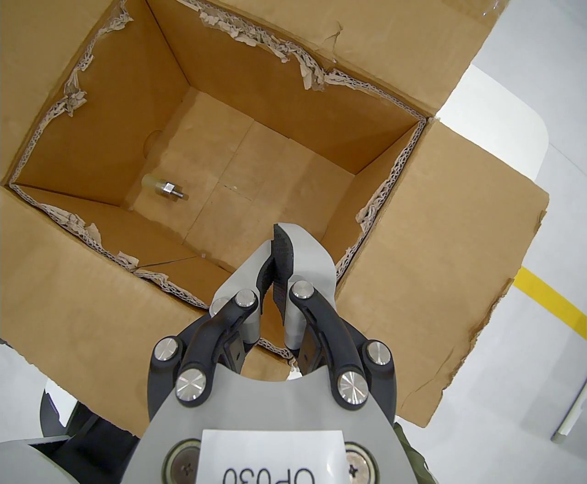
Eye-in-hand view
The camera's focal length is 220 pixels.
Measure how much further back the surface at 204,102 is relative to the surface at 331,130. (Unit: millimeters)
The surface at 204,102 is 80 mm farther back.
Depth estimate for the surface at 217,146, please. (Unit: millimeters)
Depth: 334 mm.
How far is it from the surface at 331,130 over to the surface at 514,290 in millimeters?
It's about 398 mm.
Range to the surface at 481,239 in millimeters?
Depth: 160 mm.
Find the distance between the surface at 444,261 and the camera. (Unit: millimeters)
I'd estimate 164 mm.
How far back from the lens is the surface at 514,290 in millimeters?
The depth is 329 mm.
